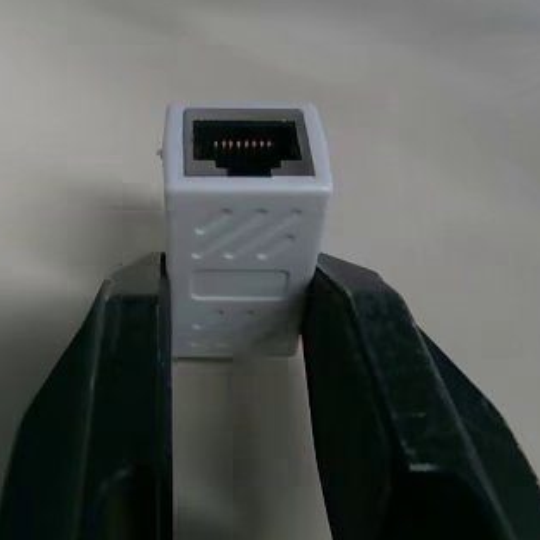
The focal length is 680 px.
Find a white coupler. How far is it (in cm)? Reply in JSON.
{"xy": [247, 213], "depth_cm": 8.2}
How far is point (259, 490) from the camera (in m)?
0.088
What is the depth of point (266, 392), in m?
0.098
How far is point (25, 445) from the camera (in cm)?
6.3
